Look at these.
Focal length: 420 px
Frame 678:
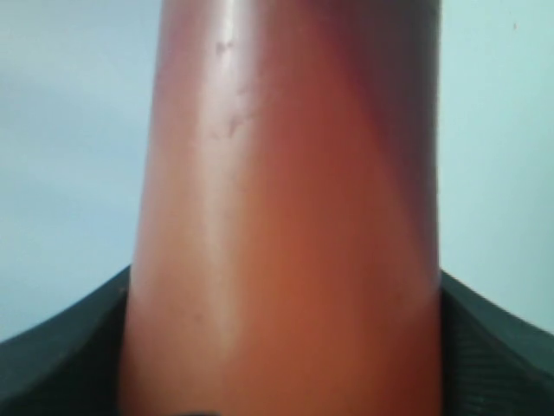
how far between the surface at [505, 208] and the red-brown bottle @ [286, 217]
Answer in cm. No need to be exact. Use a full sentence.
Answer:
The surface at [505, 208] and the red-brown bottle @ [286, 217] are 33 cm apart.
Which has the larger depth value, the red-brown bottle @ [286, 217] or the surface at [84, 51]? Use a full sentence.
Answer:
Between the red-brown bottle @ [286, 217] and the surface at [84, 51], the object deeper in the scene is the surface at [84, 51].
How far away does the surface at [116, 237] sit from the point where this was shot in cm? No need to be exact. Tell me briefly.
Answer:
The depth of the surface at [116, 237] is 52 cm.
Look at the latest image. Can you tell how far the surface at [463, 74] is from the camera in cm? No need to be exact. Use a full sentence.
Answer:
Judging by eye, the surface at [463, 74] is 35 cm from the camera.
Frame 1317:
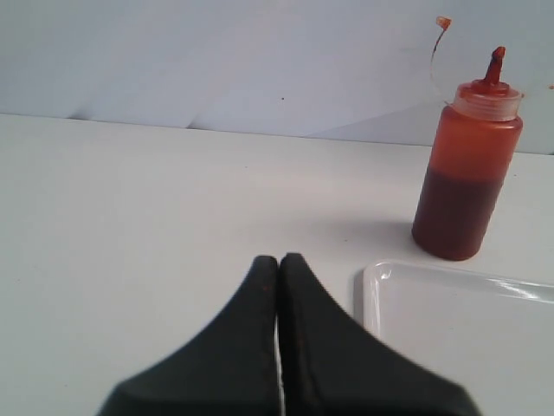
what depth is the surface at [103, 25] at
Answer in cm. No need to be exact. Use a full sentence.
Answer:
The surface at [103, 25] appears at a camera distance of 62 cm.
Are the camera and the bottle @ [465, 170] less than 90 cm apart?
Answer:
yes
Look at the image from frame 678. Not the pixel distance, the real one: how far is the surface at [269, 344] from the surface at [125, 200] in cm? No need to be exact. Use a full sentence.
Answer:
The direct distance between the surface at [269, 344] and the surface at [125, 200] works out to 47 cm.
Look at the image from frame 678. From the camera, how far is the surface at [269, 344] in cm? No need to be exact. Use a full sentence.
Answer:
The range from the camera to the surface at [269, 344] is 7 cm.
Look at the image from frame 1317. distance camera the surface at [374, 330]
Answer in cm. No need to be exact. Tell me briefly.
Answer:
The scene depth at the surface at [374, 330] is 35 cm.
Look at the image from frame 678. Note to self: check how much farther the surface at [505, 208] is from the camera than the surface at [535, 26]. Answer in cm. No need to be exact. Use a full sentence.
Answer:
The extra depth of the surface at [505, 208] over the surface at [535, 26] is 6 cm.
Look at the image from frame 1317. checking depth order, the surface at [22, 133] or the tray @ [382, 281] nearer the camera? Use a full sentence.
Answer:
In the comparison between the surface at [22, 133] and the tray @ [382, 281], the closer to the camera is the tray @ [382, 281].
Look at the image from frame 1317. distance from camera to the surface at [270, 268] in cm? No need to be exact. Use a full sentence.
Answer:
The distance from the camera to the surface at [270, 268] is 11 cm.
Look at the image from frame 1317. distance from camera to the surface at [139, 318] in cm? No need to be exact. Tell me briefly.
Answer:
The surface at [139, 318] is at a depth of 36 cm.
